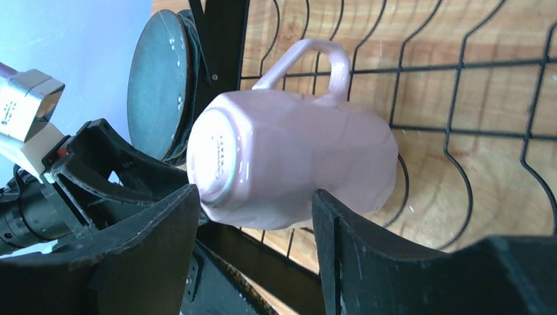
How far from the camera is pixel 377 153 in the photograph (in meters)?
0.167

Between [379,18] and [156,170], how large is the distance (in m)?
0.238

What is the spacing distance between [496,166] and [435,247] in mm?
63

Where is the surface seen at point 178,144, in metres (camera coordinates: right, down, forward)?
(-0.127, -0.017, 0.379)

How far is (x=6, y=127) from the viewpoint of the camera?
0.662 feet

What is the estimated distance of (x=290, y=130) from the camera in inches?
5.41

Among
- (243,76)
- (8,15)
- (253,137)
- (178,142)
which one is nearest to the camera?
(253,137)

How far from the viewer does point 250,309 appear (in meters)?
0.345

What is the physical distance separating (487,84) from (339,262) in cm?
15.8

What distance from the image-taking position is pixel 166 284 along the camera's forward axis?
0.333 ft

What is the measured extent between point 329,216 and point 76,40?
657 millimetres

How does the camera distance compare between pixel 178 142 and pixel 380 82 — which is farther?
pixel 178 142

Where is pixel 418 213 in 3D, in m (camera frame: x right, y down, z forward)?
(0.096, 0.038, 0.211)

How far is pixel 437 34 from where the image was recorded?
20.3cm

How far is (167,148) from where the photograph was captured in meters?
0.377

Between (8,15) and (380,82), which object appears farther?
(8,15)

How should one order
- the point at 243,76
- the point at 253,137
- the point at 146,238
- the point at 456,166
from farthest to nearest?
the point at 243,76 → the point at 456,166 → the point at 253,137 → the point at 146,238

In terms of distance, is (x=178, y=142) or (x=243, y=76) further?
(x=178, y=142)

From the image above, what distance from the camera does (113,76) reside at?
62.2 cm

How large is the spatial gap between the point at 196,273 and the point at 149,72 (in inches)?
12.20

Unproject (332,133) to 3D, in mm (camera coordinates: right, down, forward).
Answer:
(26, -12, 150)

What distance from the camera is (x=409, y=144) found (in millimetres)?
216

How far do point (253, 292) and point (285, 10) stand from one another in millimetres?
318
